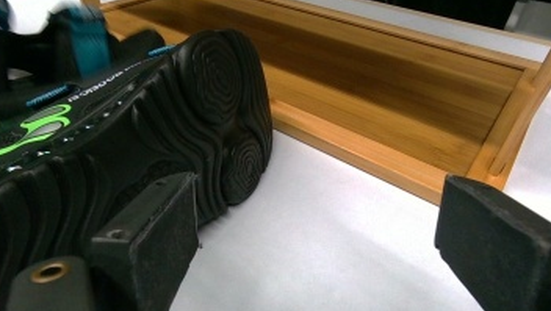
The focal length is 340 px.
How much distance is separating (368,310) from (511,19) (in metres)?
1.839

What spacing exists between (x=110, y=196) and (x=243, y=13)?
0.351 m

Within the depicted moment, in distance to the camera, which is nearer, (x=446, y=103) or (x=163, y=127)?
(x=163, y=127)

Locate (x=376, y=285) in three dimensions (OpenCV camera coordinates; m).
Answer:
(0.046, 0.059, 0.151)

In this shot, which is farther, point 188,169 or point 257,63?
point 257,63

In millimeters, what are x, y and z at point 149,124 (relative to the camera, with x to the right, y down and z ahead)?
(-46, -11, 125)

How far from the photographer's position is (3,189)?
0.094m

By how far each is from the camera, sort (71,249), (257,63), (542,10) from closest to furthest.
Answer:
1. (71,249)
2. (257,63)
3. (542,10)

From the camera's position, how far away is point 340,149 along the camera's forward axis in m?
0.214

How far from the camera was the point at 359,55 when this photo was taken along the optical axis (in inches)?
12.88

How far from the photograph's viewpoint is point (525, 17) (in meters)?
1.478

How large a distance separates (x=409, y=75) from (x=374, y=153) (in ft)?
0.409

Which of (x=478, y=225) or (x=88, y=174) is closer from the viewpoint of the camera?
(x=478, y=225)

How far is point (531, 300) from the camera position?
0.216 ft

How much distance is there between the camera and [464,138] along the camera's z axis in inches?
8.95

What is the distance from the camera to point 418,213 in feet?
0.600

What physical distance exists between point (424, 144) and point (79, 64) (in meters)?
0.220

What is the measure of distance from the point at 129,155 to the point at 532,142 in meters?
0.255

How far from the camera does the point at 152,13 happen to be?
16.26 inches

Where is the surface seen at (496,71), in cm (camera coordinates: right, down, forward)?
(20.0, -7.6, 30.3)

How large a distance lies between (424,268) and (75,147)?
0.501ft

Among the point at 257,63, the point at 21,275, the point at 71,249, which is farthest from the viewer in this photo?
the point at 257,63

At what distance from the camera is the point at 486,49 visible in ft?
1.088
